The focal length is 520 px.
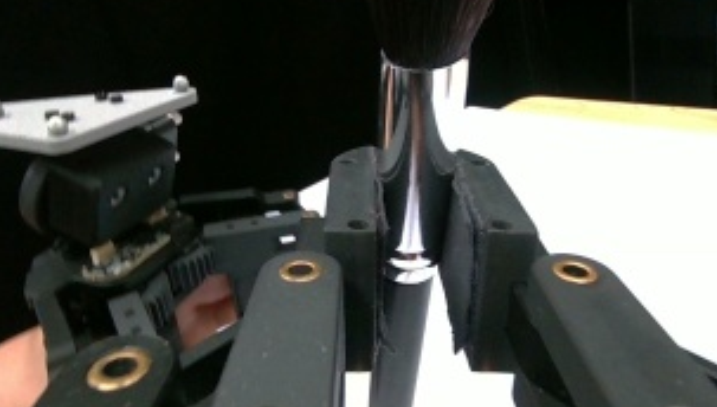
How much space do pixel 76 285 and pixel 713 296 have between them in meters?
0.29

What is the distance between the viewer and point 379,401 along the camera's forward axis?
0.12 meters

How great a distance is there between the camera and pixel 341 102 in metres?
1.25

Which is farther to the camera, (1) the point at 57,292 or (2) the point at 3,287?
(2) the point at 3,287

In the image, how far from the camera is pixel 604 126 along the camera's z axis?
0.48 metres

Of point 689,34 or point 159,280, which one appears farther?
point 689,34

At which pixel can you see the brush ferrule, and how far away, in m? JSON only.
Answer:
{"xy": [410, 143], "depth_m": 0.086}

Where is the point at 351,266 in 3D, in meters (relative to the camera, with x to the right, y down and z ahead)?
(-0.001, 0.009, 0.076)

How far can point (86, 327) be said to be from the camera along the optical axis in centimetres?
17.0

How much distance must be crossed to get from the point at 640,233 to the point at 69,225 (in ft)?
1.03

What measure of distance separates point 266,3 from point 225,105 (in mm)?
235

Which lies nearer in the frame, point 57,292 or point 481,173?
point 481,173

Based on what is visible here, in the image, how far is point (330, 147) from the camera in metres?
1.26

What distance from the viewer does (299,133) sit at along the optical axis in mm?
1195

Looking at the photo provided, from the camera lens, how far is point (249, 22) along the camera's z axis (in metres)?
1.06

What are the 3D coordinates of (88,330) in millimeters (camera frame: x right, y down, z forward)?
(-87, 41, 169)

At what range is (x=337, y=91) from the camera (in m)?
1.23
